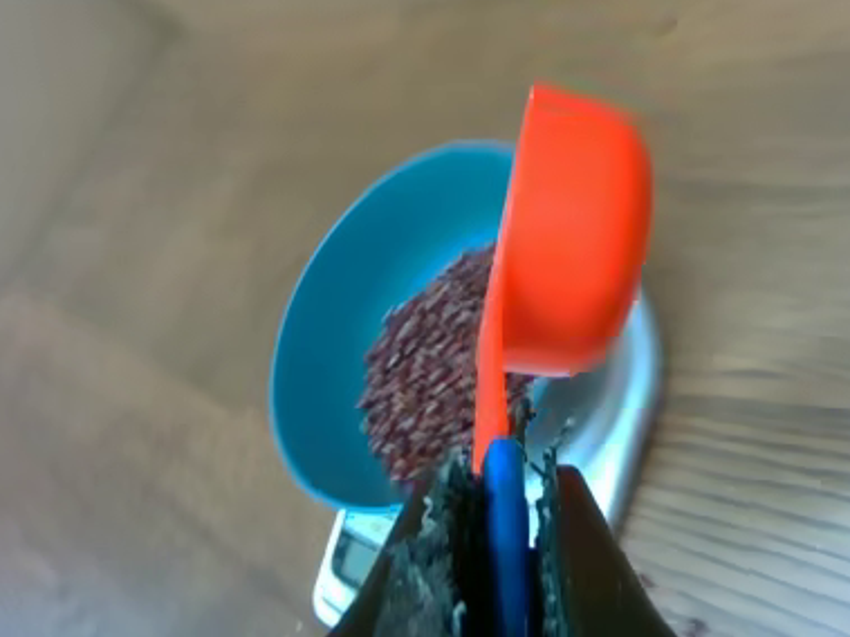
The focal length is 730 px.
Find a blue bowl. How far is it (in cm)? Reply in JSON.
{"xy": [427, 214], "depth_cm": 38.0}
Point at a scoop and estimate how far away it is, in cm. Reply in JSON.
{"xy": [570, 250], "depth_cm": 12.6}
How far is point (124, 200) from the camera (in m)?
0.81
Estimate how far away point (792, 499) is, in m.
0.29
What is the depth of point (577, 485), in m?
0.08
